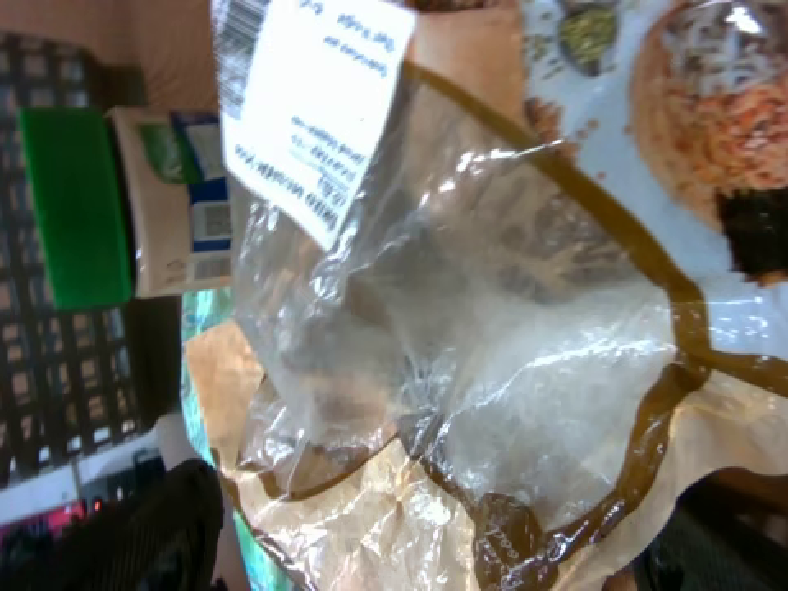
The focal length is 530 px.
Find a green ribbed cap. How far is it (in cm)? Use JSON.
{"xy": [71, 158], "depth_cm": 15.6}
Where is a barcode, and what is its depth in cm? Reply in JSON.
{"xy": [209, 270], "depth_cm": 18.4}
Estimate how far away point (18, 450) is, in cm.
41.9
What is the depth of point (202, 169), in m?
0.175
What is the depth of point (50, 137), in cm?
15.6
